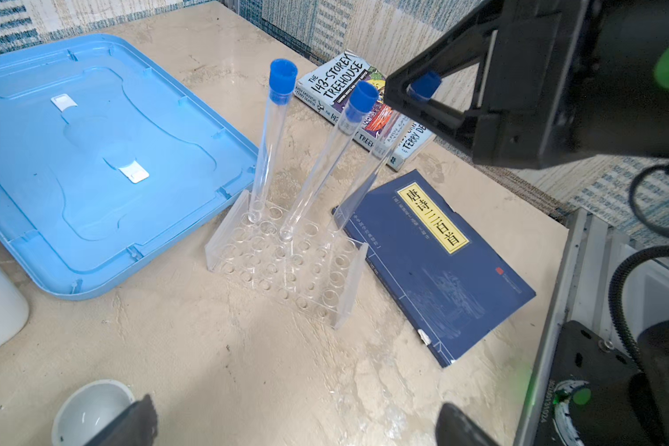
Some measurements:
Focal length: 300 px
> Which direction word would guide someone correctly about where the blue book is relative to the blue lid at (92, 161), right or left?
right
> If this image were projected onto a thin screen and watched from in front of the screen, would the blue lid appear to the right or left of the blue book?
left
